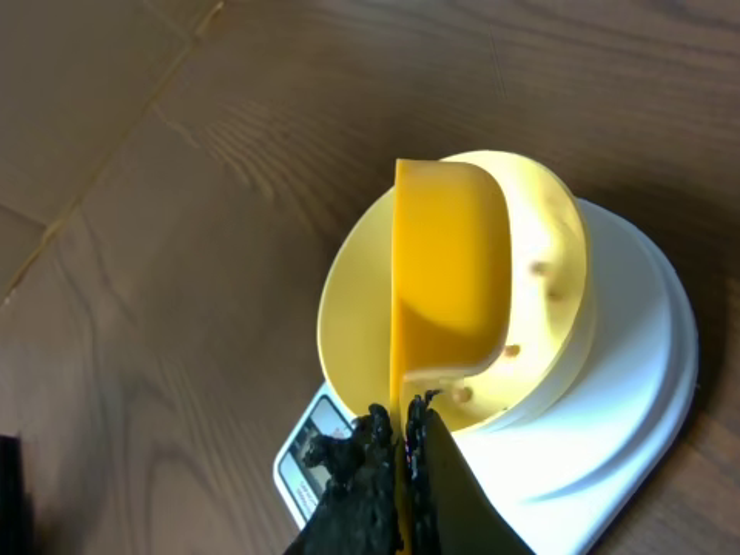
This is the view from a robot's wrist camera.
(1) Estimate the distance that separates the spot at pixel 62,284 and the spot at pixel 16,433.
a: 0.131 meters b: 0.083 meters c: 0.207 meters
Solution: c: 0.207 meters
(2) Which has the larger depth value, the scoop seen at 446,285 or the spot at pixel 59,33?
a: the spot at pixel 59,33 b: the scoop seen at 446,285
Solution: a: the spot at pixel 59,33
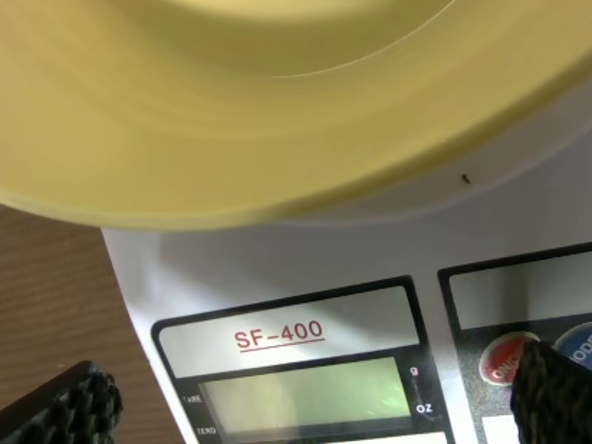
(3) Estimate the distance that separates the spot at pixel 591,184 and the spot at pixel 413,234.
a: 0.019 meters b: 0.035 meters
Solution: b: 0.035 meters
